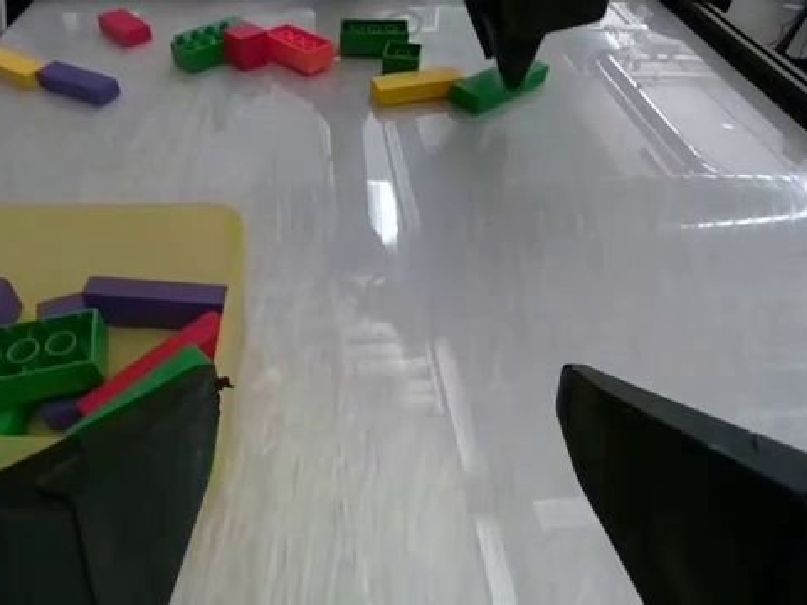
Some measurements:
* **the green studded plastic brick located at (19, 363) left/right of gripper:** left
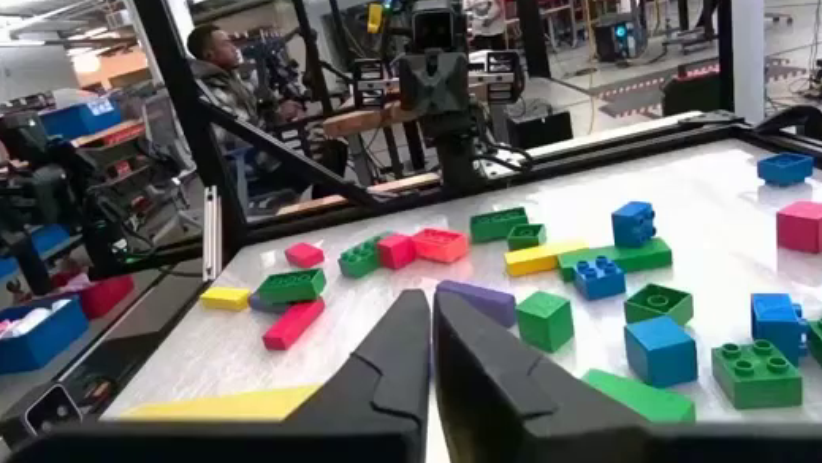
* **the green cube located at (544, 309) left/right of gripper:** right
